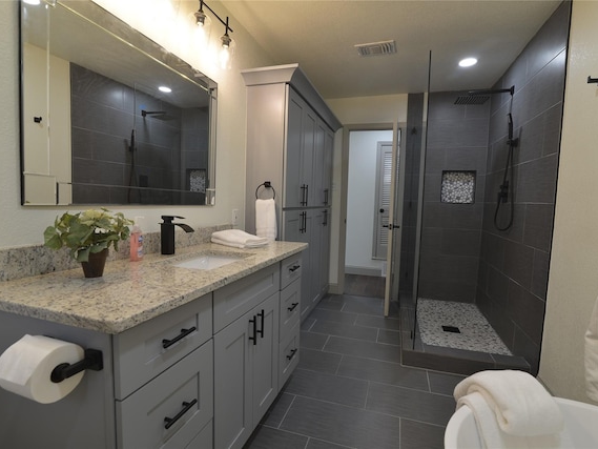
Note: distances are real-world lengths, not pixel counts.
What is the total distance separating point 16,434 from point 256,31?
2.69 m

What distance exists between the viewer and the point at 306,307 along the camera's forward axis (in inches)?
121

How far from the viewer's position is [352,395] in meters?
1.97

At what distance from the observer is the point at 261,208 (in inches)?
92.5

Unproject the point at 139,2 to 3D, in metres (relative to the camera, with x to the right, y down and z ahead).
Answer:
(-0.78, -1.08, 1.50)

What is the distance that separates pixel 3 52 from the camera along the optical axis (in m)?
1.02

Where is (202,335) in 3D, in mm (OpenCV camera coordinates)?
(-345, 399, 1096)

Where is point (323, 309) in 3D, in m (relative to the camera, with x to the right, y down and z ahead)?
(0.28, 0.98, 3.49)

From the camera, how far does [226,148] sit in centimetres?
222

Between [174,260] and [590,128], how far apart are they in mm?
2343

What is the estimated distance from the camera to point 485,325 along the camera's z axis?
3007 mm

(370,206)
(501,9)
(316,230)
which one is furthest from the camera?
(370,206)

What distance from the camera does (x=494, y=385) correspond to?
944 mm

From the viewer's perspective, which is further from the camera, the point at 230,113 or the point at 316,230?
the point at 316,230

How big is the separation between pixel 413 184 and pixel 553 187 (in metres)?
1.79

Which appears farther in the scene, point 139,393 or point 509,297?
point 509,297

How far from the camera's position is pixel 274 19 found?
2242 mm

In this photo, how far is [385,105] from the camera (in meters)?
3.76

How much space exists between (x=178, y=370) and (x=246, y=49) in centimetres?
238

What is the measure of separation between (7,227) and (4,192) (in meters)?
0.12

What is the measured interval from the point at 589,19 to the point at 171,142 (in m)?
2.47

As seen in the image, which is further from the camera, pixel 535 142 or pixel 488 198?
pixel 488 198

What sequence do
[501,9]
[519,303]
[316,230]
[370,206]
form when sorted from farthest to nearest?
[370,206]
[316,230]
[519,303]
[501,9]
